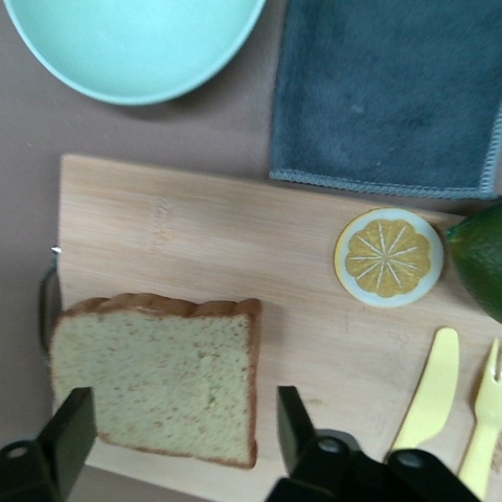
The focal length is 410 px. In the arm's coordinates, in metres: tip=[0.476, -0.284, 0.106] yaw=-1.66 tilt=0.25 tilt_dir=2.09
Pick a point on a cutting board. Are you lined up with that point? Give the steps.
Cutting board: at (145, 229)
Going straight down, the gripper lands at: (222, 315)
Error right in the picture ≈ -0.052 m
Error up in the picture ≈ 0.049 m
Picture right, in the arm's axes = (cos(yaw), sin(yaw)) = (cos(-1.66), sin(-1.66)) = (-0.089, -0.996)
Picture up, in the arm's axes = (-sin(yaw), cos(yaw)) = (0.996, -0.089)
Move = error right · picture right + error up · picture up = -0.052 · (-0.089, -0.996) + 0.049 · (0.996, -0.089) = (0.053, 0.047) m
Goal = tip + move = (0.476, -0.284) + (0.053, 0.047) = (0.529, -0.237) m
Length of the move = √(0.053² + 0.047²) = 0.071 m
Lined up (within 0.02 m)? 0.071 ≥ 0.02, so no
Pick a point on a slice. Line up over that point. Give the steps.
Slice: at (166, 363)
Going straight down, the gripper lands at: (222, 315)
Error right in the picture ≈ -0.036 m
Error up in the picture ≈ -0.035 m
Picture right, in the arm's axes = (cos(yaw), sin(yaw)) = (cos(-1.66), sin(-1.66)) = (-0.089, -0.996)
Picture up, in the arm's axes = (-sin(yaw), cos(yaw)) = (0.996, -0.089)
Move = error right · picture right + error up · picture up = -0.036 · (-0.089, -0.996) + (-0.035) · (0.996, -0.089) = (-0.032, 0.039) m
Goal = tip + move = (0.476, -0.284) + (-0.032, 0.039) = (0.444, -0.245) m
Length of the move = √((-0.032)² + 0.039²) = 0.050 m
Lined up before moving (within 0.02 m)? 0.050 ≥ 0.02, so no
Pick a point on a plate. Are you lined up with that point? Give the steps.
Plate: at (120, 51)
Going straight down, the gripper lands at: (222, 315)
Error right in the picture ≈ -0.058 m
Error up in the picture ≈ 0.151 m
Picture right, in the arm's axes = (cos(yaw), sin(yaw)) = (cos(-1.66), sin(-1.66)) = (-0.089, -0.996)
Picture up, in the arm's axes = (-sin(yaw), cos(yaw)) = (0.996, -0.089)
Move = error right · picture right + error up · picture up = -0.058 · (-0.089, -0.996) + 0.151 · (0.996, -0.089) = (0.156, 0.044) m
Goal = tip + move = (0.476, -0.284) + (0.156, 0.044) = (0.632, -0.240) m
Length of the move = √(0.156² + 0.044²) = 0.162 m
Lined up (within 0.02 m)? 0.162 ≥ 0.02, so no
